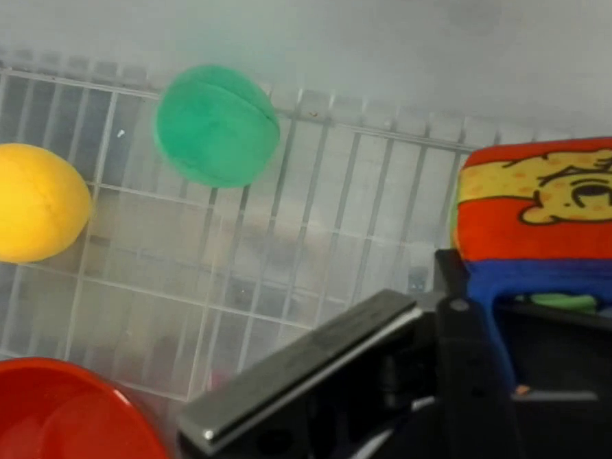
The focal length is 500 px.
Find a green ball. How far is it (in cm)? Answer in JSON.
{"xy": [217, 126], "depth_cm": 25.0}
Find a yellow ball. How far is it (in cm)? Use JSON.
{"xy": [19, 203], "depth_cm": 26.1}
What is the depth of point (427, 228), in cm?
29.1
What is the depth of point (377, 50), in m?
0.230
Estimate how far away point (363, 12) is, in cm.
20.1
